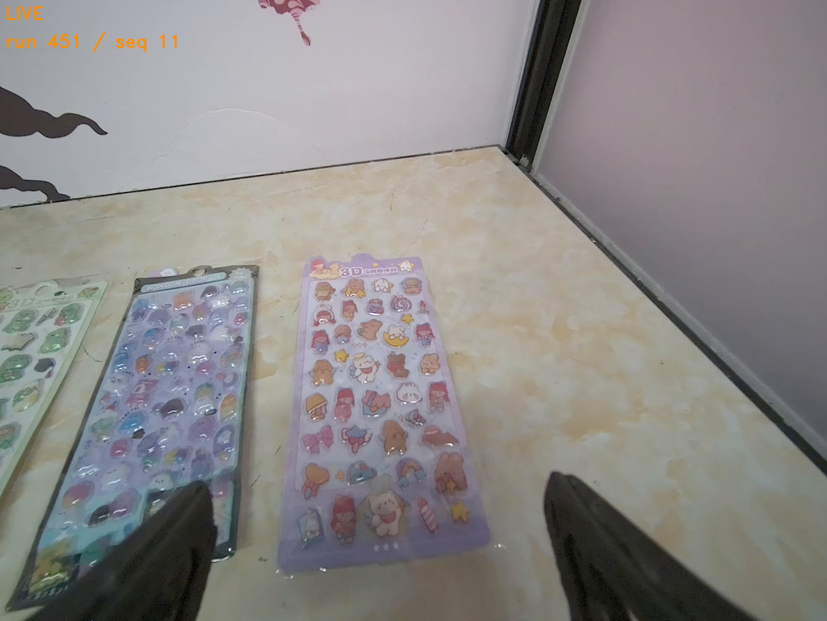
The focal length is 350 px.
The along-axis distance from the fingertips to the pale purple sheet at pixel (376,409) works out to nine centimetres.
